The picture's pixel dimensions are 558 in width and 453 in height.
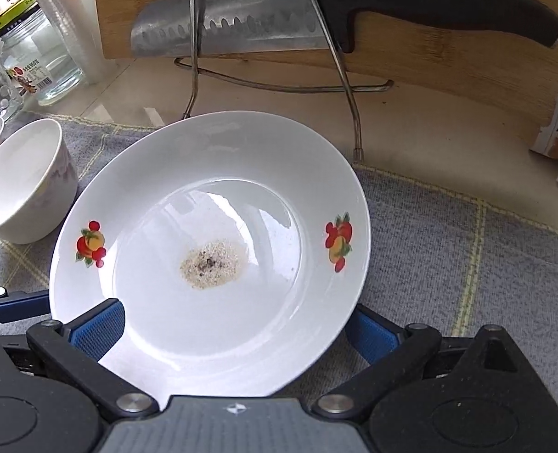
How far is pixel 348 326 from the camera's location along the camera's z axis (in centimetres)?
13.8

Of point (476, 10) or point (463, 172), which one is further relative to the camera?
point (463, 172)

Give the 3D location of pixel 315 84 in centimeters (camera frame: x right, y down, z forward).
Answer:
(3.2, -11.7, 26.5)

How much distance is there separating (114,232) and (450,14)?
0.233 metres

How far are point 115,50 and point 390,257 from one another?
0.279 m

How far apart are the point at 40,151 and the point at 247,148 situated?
7.38 inches

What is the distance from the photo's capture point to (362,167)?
0.209m

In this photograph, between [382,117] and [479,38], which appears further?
[382,117]

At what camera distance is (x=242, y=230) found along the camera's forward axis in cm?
19.5

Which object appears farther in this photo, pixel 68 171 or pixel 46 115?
pixel 46 115

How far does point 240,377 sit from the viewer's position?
5.29 inches

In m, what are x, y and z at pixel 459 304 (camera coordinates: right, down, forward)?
(0.094, 0.040, 0.156)

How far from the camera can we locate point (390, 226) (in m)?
0.187

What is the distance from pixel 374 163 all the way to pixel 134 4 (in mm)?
223

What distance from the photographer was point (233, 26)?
191mm

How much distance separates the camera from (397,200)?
0.640 feet

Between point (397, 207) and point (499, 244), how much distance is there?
6.8 cm

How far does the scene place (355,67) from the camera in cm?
18.2

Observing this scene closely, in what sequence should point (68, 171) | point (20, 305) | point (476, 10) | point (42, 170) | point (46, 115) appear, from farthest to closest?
point (46, 115)
point (42, 170)
point (68, 171)
point (20, 305)
point (476, 10)

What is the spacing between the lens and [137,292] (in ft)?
0.612

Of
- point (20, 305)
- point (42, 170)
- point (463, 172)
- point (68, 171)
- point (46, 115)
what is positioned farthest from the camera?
point (46, 115)

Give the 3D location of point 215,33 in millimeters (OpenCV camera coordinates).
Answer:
(-40, -130, 201)

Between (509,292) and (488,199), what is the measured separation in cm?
6.0
